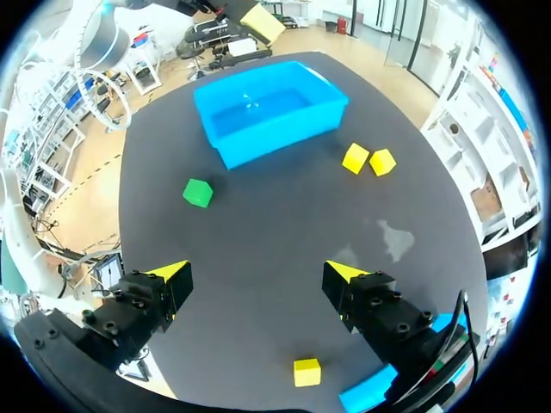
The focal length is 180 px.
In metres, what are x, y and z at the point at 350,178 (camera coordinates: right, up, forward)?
(0.132, 0.034, 0.256)

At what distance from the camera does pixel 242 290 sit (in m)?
0.213

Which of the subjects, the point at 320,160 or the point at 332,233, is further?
the point at 320,160

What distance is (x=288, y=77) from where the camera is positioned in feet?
1.085

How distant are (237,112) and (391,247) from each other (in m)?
0.365

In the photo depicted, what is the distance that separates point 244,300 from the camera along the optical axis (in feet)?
0.679

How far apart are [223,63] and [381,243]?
2358 millimetres

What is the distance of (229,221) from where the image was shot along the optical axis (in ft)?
0.828

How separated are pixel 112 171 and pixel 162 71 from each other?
2.356m

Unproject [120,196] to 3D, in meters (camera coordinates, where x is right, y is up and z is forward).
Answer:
(-0.308, 0.009, 0.302)

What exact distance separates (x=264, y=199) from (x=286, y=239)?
0.065 meters

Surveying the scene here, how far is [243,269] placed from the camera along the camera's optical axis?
0.224m

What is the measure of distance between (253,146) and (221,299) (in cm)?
21.8

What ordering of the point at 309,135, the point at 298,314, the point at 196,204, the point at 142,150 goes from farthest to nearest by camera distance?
the point at 142,150
the point at 309,135
the point at 196,204
the point at 298,314

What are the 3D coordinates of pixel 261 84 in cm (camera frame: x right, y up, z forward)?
(-0.7, 24.1, 32.3)

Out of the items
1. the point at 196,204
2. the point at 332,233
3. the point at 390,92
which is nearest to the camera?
the point at 332,233

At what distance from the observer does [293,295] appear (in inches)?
8.00

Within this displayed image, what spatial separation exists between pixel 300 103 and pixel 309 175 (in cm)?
17.7

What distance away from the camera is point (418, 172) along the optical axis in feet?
0.800

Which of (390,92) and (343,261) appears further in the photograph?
(390,92)

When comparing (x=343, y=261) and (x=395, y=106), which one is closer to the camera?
(x=343, y=261)

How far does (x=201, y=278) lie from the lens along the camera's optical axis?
22.5 cm

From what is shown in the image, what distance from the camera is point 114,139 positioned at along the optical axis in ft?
5.395
